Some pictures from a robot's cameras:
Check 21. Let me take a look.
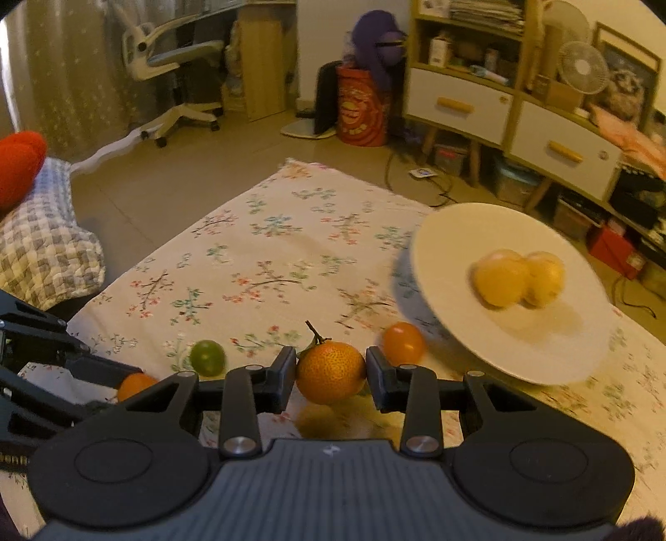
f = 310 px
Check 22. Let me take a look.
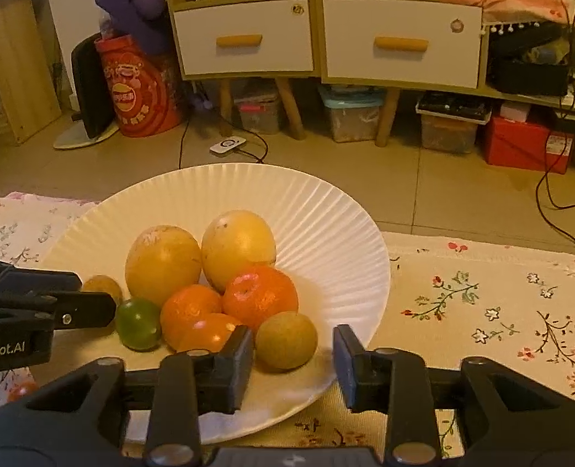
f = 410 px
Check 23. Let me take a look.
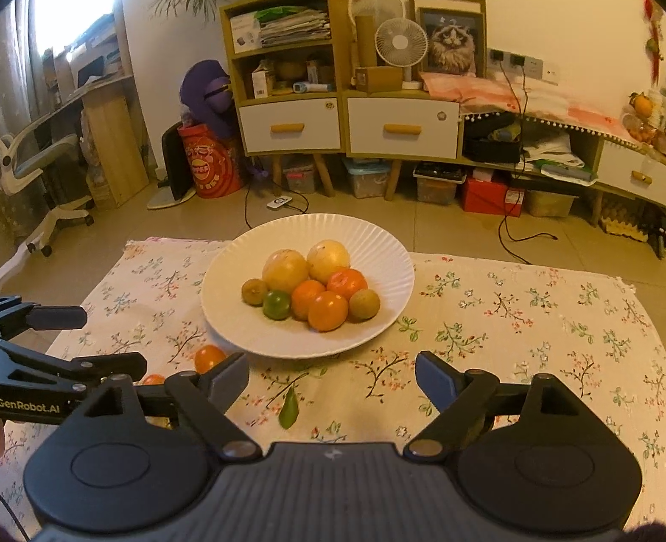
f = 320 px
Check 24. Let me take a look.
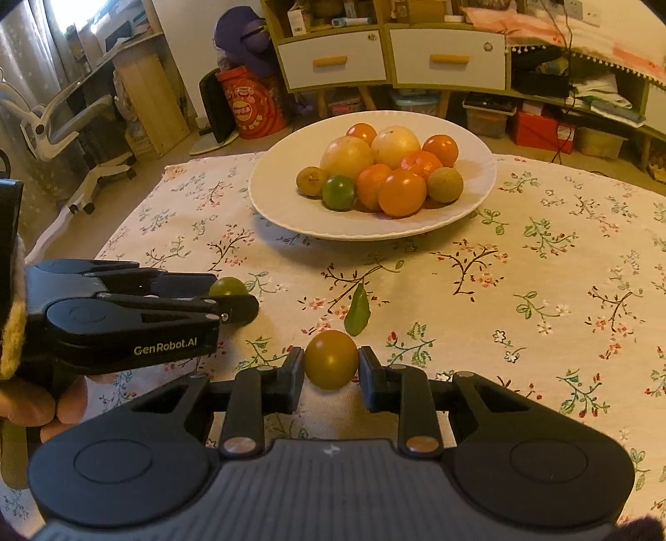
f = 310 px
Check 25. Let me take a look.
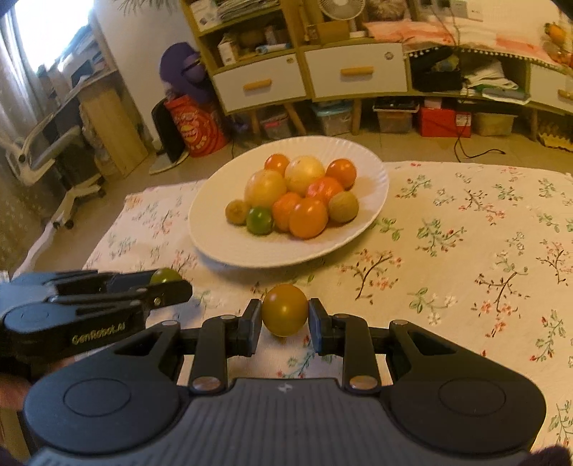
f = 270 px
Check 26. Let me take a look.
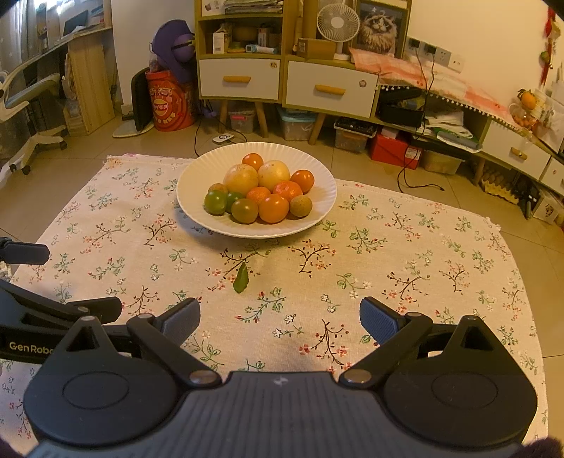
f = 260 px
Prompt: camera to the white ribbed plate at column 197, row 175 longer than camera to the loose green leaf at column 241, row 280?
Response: Yes.

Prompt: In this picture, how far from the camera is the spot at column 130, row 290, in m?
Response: 0.26 m.

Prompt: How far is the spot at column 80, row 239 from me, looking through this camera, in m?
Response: 0.30 m.

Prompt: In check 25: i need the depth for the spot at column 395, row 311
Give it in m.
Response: 0.18 m.

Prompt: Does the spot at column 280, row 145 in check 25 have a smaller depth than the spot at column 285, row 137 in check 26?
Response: Yes.

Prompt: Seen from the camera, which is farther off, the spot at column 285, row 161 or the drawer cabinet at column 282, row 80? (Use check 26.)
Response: The drawer cabinet at column 282, row 80.

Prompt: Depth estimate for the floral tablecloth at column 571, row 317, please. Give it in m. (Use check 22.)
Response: 0.20 m.

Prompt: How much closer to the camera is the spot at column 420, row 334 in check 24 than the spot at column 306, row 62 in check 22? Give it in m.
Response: 0.75 m.

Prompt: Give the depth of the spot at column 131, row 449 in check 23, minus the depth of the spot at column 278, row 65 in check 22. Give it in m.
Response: -0.91 m.

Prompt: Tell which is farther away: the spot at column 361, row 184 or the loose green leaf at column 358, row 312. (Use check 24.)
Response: The spot at column 361, row 184.

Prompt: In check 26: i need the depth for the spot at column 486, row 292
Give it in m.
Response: 0.27 m.

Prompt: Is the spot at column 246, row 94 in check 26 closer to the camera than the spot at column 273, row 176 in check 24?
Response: No.

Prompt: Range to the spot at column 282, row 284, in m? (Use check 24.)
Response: 0.23 m.

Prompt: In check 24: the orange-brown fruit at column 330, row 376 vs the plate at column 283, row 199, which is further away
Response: The plate.

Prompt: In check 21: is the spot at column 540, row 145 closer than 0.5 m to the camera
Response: No.

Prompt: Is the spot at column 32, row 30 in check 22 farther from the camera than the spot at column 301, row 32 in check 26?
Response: Yes.

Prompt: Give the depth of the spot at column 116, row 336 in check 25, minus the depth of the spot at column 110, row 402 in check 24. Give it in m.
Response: -0.07 m.

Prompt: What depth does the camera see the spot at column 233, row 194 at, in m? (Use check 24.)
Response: 0.32 m.

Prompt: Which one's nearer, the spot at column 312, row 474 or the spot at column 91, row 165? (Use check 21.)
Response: The spot at column 312, row 474.

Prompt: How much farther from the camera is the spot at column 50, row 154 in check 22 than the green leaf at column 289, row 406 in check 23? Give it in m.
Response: 1.05 m.

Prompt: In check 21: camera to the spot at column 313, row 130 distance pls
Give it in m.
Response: 1.24 m.

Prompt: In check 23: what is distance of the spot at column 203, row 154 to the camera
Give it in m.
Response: 1.18 m.

